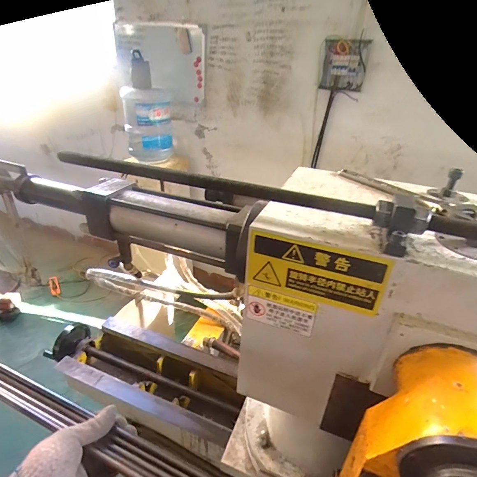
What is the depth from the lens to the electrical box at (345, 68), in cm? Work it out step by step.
Edges: (345, 38), (345, 90)
True size across the view: about 21.5 cm
Size in pixels = 90 - 38 = 52 px
Focal length: about 310 px
Depth = focal length * true size / size in pixels = 310 * 21.5 / 52 = 128.2 cm
